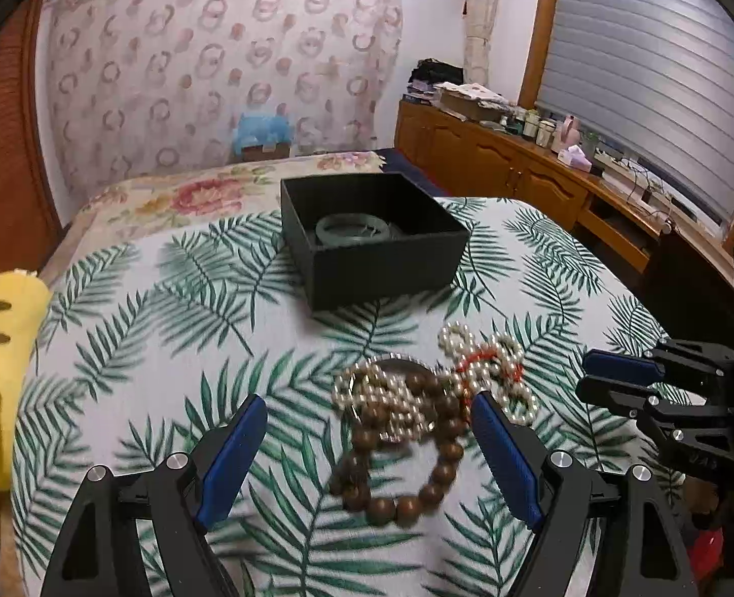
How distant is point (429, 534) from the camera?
0.409 ft

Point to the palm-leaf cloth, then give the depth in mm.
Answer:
(168,325), 204 mm

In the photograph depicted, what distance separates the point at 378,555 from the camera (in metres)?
0.12

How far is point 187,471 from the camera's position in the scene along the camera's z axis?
0.209 ft

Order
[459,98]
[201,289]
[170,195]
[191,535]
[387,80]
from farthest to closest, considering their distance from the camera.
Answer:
[387,80]
[459,98]
[170,195]
[201,289]
[191,535]

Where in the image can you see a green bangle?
[353,227]

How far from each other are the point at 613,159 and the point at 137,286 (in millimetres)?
1914

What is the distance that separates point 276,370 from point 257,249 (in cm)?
13.9

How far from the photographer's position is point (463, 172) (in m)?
1.66

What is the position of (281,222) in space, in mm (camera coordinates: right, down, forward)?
(-92, -82, 321)

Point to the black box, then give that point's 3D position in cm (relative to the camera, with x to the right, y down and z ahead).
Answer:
(380, 244), at (0.9, -3.7, 20.8)

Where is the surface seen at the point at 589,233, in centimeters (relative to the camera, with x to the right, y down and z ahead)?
(99.5, -30.8, 111.7)

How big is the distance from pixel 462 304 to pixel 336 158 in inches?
49.76

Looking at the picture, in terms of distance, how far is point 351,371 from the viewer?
0.593 feet

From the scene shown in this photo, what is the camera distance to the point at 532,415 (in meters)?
0.18

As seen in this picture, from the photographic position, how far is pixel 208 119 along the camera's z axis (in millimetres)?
1521

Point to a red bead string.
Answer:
(476,357)

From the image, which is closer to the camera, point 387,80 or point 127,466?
point 127,466

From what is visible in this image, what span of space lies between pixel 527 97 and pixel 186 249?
210.3 cm

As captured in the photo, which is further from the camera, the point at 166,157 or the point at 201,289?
the point at 166,157

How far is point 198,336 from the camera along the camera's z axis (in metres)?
0.20

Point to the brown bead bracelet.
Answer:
(401,457)
